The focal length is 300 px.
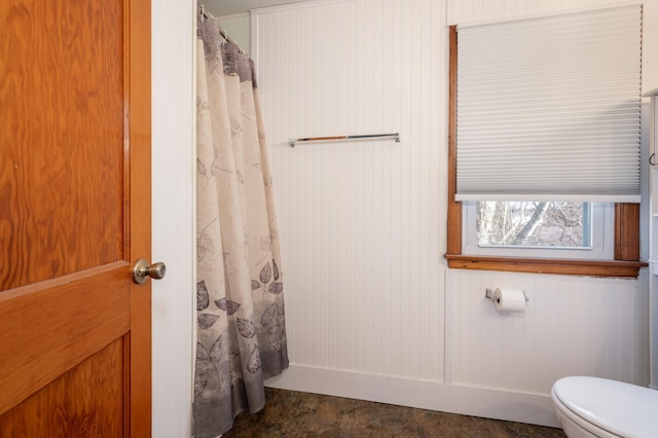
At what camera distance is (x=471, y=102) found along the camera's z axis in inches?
61.7

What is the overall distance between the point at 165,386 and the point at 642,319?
2060mm

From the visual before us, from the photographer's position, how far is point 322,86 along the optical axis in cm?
175

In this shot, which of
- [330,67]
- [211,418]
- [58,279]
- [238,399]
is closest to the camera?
[58,279]

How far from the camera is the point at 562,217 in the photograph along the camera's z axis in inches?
62.1

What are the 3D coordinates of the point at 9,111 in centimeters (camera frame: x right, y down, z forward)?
(-56, -19, 53)

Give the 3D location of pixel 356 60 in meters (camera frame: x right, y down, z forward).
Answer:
(0.15, -0.89, 1.70)

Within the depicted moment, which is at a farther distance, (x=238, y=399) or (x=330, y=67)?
(x=330, y=67)

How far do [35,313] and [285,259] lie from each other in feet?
4.31

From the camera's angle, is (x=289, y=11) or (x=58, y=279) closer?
(x=58, y=279)

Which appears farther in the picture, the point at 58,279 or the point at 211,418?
the point at 211,418

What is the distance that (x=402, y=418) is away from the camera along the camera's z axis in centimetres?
156

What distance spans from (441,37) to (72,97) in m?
1.66

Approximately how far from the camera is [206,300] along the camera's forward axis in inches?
50.0

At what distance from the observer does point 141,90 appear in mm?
836

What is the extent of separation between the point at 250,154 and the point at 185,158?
1.89 feet

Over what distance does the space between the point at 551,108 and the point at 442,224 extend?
75 cm

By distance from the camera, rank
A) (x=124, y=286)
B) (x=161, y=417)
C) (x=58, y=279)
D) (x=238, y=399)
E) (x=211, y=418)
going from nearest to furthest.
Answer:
(x=58, y=279)
(x=124, y=286)
(x=161, y=417)
(x=211, y=418)
(x=238, y=399)

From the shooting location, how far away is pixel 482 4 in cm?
156

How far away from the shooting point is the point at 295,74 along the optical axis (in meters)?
1.78

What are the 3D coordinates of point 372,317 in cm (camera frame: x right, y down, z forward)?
(25, 55, 171)

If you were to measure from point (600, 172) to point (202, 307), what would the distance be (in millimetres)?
1919

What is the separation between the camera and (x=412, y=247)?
5.45 ft
